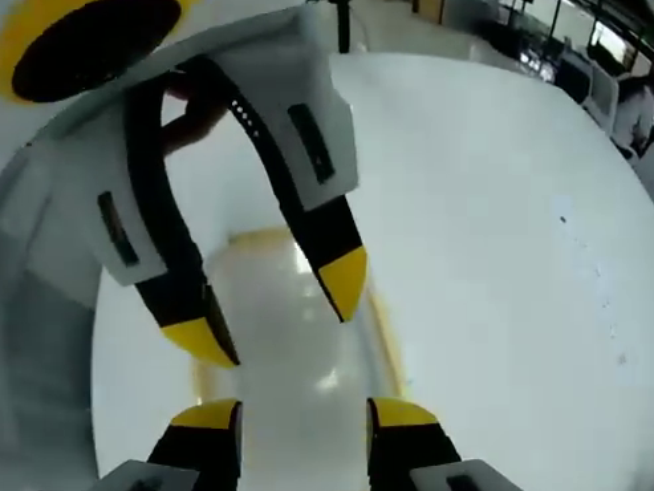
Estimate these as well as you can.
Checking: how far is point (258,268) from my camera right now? Its depth is about 24.8cm.
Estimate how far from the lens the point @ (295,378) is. Roughly 19.8cm.
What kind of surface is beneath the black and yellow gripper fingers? A white tabletop
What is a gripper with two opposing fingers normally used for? It is used for grasping and holding objects.
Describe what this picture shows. A wrist-style camera view shows black gripper fingers with yellow tips above a white surface, with another similar gripper in view and a room in the background.
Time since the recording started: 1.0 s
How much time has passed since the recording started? 1.0 s has passed since the recording started.
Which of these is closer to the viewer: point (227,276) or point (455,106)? That's point (227,276).
